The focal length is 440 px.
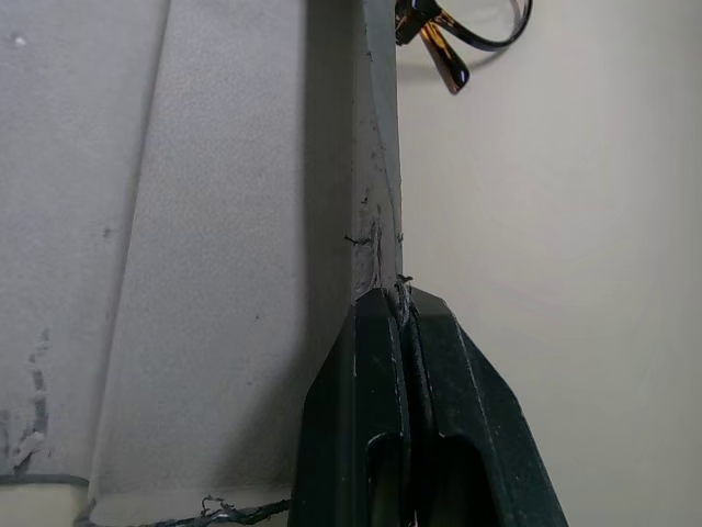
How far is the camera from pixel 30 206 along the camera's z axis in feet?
0.402

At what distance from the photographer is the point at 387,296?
92 millimetres

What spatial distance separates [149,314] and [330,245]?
0.050 meters

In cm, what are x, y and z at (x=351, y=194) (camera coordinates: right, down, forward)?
(0.0, -2.0, 12.6)

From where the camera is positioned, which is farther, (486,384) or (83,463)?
(83,463)

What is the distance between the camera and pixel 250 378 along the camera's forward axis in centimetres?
10.4

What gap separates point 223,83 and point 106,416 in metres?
0.101

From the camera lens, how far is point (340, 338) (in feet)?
0.243

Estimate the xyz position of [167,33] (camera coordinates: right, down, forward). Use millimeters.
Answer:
(-61, -77, 143)

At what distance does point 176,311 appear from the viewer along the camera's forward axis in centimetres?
11.1

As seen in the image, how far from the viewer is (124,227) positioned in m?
0.120

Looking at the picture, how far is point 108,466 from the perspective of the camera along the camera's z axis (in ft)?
0.315

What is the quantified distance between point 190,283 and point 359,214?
0.049 m

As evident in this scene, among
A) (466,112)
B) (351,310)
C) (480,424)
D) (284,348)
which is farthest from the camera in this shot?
(466,112)

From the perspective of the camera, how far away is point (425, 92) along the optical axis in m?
0.139

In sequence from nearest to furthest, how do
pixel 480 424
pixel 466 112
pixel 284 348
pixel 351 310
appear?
pixel 480 424, pixel 351 310, pixel 284 348, pixel 466 112

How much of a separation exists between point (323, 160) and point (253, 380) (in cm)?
6.6

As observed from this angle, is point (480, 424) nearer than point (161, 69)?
Yes

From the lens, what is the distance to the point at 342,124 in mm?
134

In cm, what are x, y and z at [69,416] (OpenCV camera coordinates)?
(-6.6, 3.6, 10.1)

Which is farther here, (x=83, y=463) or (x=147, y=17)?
(x=147, y=17)

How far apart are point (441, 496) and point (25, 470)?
95 millimetres

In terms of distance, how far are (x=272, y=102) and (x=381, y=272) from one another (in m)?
0.072
